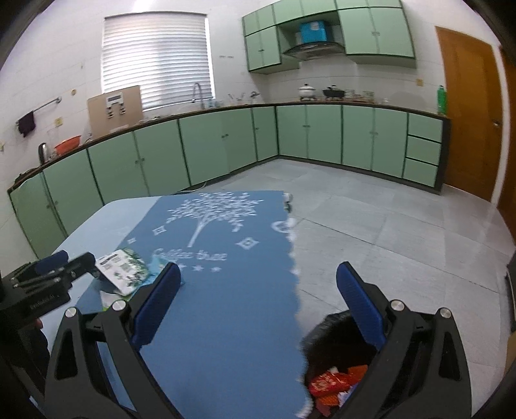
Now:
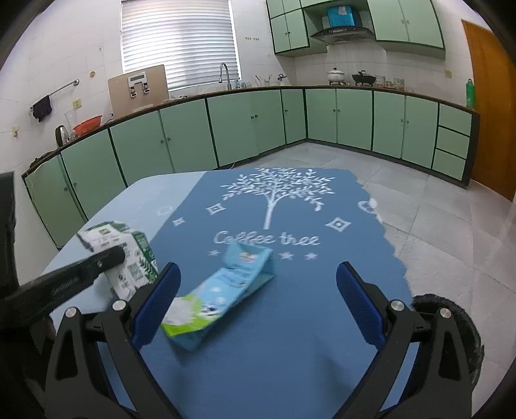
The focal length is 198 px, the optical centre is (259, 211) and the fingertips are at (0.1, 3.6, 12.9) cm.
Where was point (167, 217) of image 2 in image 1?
[124, 237]
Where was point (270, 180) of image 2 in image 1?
[207, 204]
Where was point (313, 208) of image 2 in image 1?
[232, 229]
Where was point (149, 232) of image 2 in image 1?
[109, 250]
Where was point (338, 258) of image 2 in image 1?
[239, 271]
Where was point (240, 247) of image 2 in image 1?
[159, 260]
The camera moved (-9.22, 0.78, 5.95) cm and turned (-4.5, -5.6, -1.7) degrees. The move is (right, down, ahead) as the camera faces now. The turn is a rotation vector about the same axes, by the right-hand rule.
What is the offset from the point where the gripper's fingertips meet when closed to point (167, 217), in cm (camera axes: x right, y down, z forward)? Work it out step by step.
Match in image 1: (124, 237)
Lens distortion: too large to triangulate
Depth: about 31.2 cm
Right of the camera: about -15.5 cm
Down from the camera: about 1.1 cm
From the fingertips = (right, down, depth) - fingertips = (-15.5, 1.1, 31.2) - (0.1, 3.6, 12.9) = (-15.6, -2.5, 18.3) cm
Between the fingers? no
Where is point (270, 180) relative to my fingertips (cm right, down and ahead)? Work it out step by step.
Match in image 1: (207, 204)
Lens distortion: small
Without the rotation = (207, 204) rotated by (4.5, 5.6, 1.7) degrees = (227, 187)
Parallax in x = 227 - 270 = -43 px
Pixels from centre = 227 - 259 = -32 px
Depth = (focal length * move right - pixels from centre * move ahead) / parallax = (198 * (-9.22) - (-32) * 5.95) / (-43) = (-1825.56 - (-190.4)) / (-43) = -1635.16 / (-43) = 38.0 cm
Right of the camera = (x - centre x) * depth / focal length = (270 - 259) * 38.0 / 198 = 2.1 cm
Down from the camera = (y - centre y) * depth / focal length = (180 - 211) * 38.0 / 198 = -5.9 cm
From the fingertips = (right, down, depth) - fingertips = (2.1, -5.9, 38.0) - (0.1, 3.6, 12.9) = (2.0, -9.5, 25.1) cm
Between the fingers? no
